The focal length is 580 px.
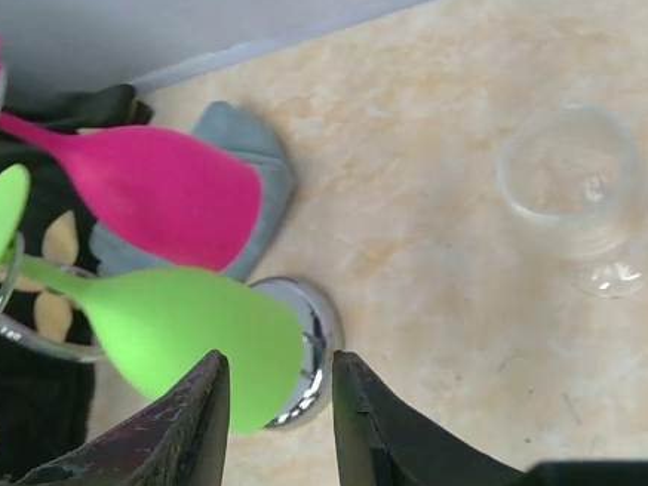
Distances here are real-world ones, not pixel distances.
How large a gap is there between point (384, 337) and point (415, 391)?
55 mm

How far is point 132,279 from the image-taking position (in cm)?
28.3

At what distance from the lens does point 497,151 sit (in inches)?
19.42

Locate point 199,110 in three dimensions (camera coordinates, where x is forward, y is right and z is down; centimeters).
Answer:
(71.8, -15.4, -16.2)

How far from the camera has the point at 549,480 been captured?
3.6 centimetres

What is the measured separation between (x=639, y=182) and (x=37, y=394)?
2.052 ft

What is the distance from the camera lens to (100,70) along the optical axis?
0.78 meters

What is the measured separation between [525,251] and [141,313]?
0.31 metres

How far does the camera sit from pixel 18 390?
2.034 feet

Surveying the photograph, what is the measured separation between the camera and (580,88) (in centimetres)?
47.0

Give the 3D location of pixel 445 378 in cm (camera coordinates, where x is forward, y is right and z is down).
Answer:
(46.5, 9.7, 10.9)

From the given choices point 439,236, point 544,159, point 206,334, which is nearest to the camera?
point 206,334

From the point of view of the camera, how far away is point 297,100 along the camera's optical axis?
0.63m

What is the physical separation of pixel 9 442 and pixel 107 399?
115 mm

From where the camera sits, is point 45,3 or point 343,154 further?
point 45,3

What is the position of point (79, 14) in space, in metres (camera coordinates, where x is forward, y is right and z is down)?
(0.667, -0.281, -0.262)

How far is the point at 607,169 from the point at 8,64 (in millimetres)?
771

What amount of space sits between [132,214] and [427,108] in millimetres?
308

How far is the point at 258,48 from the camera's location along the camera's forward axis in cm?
68.3

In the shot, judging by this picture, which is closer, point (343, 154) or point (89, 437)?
point (343, 154)

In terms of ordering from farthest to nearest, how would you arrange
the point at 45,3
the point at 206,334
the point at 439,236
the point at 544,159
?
the point at 45,3 → the point at 439,236 → the point at 544,159 → the point at 206,334

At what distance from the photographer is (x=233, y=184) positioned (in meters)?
0.38
